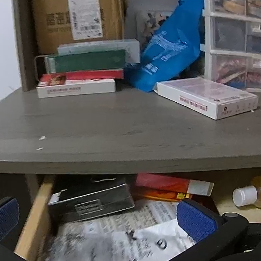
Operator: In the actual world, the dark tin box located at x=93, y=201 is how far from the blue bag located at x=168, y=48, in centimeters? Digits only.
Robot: 48.6
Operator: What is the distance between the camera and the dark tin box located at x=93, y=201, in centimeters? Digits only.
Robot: 25.5
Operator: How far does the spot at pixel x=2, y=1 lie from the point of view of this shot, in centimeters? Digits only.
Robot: 67.0
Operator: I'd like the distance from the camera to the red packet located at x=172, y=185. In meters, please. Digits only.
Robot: 0.300
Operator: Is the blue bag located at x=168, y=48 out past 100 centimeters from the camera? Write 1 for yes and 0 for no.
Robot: 0
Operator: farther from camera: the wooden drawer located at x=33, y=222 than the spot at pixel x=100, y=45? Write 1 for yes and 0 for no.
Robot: 0
